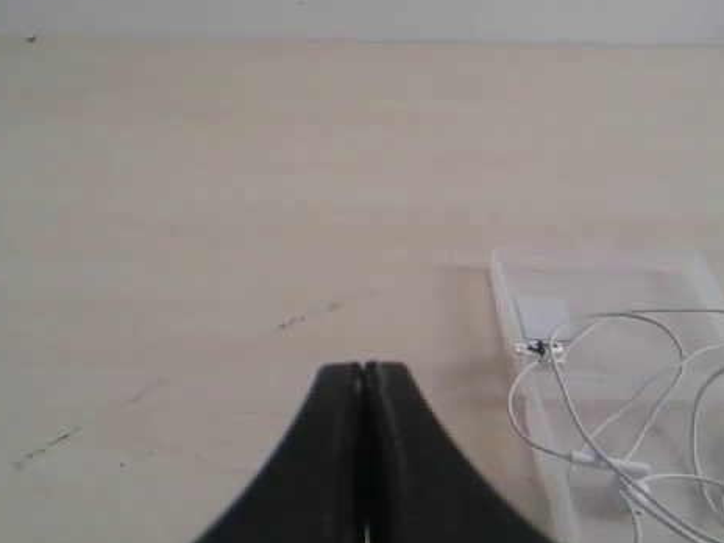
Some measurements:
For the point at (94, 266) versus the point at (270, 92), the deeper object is the point at (270, 92).
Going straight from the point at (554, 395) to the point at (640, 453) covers 4.3 centimetres.
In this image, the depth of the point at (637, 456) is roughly 33.6 centimetres.
